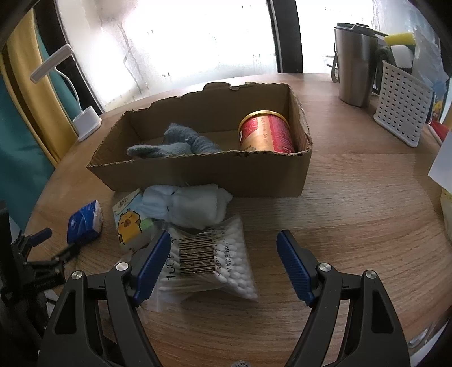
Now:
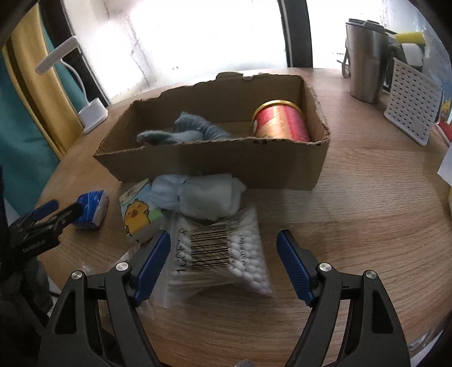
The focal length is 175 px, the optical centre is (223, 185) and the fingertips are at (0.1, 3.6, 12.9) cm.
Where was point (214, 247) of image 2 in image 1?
[201, 255]
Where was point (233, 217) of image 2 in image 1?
[218, 226]
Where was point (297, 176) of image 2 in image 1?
[281, 185]
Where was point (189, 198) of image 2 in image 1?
[177, 209]
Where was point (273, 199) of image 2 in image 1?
[259, 207]
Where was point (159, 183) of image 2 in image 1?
[149, 194]
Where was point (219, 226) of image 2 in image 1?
[205, 235]
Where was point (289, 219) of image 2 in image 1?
[275, 227]
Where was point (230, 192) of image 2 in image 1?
[216, 203]
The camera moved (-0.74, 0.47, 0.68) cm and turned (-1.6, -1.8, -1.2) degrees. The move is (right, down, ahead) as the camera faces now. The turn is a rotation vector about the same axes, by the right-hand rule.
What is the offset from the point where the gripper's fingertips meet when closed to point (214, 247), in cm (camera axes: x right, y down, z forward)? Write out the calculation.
In image 1: (201, 255)
Lens distortion: small
Without the rotation = (201, 255) rotated by (1.6, 1.8, 1.2) degrees = (205, 249)
Disparity in x = 205 - 214 = -9 px, too small to triangulate
Estimated depth ≈ 11.4 cm
Right of the camera ≈ -0.6 cm
Down from the camera ≈ 4.3 cm
Offset = (right, down, depth) - fingertips = (-0.6, 4.3, 11.4) - (0.1, 3.6, 12.9) = (-0.7, 0.7, -1.5) cm
Would closing now pinch that exact spot? yes
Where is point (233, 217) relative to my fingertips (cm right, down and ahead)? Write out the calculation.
In image 1: (218, 226)
Lens distortion: small
Without the rotation = (218, 226) rotated by (1.6, 1.8, 1.2) degrees = (223, 221)
Disparity in x = 223 - 233 = -10 px
Pixels from centre = 223 - 223 = 0 px
Depth = (focal length * move right - pixels from centre * move ahead) / disparity = (175 * (-0.74) - 0 * 0.68) / (-10) = (-129.5 - 0) / (-10) = -129.5 / (-10) = 12.9 cm
Right of the camera = (x - centre x) * depth / focal length = (233 - 223) * 12.9 / 175 = 0.7 cm
Down from the camera = (y - centre y) * depth / focal length = (217 - 185) * 12.9 / 175 = 2.4 cm
Offset = (right, down, depth) - fingertips = (0.7, 2.4, 12.9) - (0.1, 3.6, 12.9) = (0.6, -1.2, 0.0) cm
Would closing now pinch that exact spot? maybe
